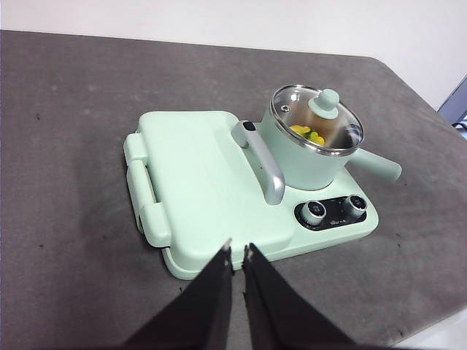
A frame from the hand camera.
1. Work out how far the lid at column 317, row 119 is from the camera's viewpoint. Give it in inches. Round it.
20 in.
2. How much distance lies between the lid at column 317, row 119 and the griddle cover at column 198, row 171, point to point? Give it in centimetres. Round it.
20 cm.
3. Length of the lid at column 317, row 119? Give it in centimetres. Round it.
15 cm.
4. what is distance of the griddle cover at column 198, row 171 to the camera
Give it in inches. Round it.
17 in.
